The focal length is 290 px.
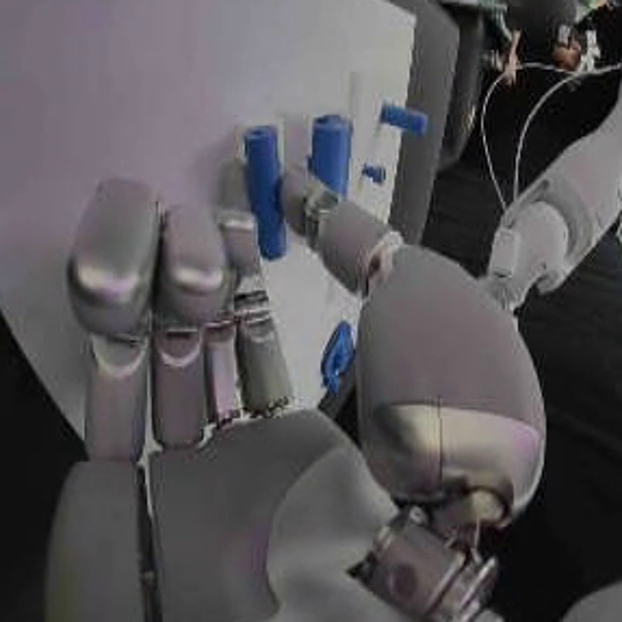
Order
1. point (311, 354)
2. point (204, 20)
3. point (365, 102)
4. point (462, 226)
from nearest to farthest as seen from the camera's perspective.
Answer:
point (204, 20), point (365, 102), point (311, 354), point (462, 226)

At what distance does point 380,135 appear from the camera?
256 mm

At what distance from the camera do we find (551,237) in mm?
291

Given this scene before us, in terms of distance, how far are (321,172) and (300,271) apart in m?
0.080

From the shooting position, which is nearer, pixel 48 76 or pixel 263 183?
pixel 48 76

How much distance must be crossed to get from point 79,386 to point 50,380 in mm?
14

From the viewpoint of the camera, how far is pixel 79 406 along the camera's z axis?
0.103 meters

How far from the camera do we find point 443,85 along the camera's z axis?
0.467 meters

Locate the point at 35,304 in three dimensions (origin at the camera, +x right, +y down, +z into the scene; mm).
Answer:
(-95, 3, 74)

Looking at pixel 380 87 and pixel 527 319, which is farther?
pixel 527 319

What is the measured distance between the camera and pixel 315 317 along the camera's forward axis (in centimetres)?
27.8

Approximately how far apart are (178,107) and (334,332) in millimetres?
278

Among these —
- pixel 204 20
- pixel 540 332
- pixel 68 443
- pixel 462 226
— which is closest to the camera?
pixel 204 20

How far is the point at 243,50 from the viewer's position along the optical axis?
10.4cm

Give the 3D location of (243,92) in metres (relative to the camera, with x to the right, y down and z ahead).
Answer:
(-0.031, -0.079, 0.114)

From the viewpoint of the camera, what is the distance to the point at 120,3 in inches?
2.26

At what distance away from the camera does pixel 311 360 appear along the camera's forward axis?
1.029ft

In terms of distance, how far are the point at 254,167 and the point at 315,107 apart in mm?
70

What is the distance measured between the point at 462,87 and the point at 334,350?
1.355 metres

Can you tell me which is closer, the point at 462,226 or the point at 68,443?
the point at 68,443

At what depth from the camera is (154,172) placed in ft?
0.315

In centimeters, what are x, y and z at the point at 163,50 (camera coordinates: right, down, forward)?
(-5.3, -7.2, 7.7)

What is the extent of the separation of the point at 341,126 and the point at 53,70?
13.1 cm
